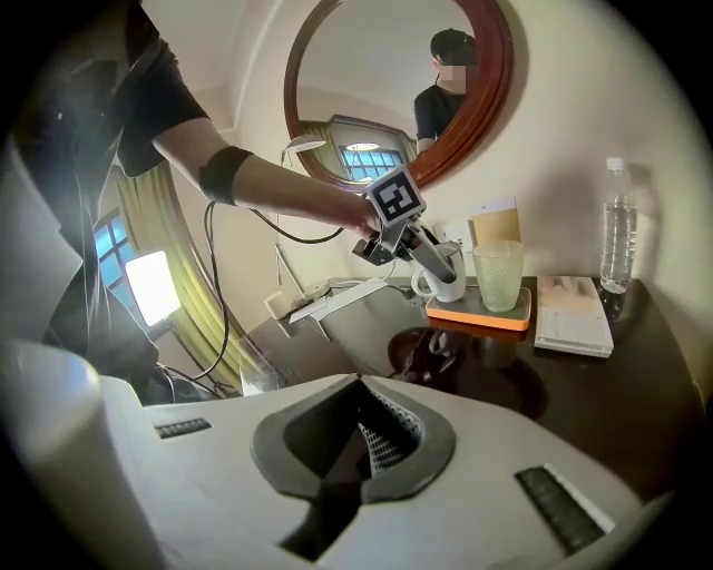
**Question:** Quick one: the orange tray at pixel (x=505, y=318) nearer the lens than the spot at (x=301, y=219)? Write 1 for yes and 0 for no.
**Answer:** 1

